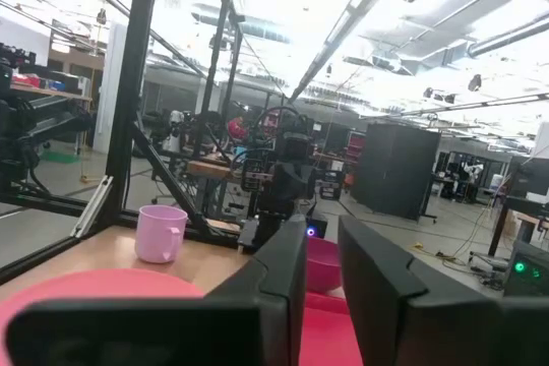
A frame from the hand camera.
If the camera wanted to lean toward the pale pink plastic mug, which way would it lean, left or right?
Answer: left
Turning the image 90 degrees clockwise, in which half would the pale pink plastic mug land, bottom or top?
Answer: top
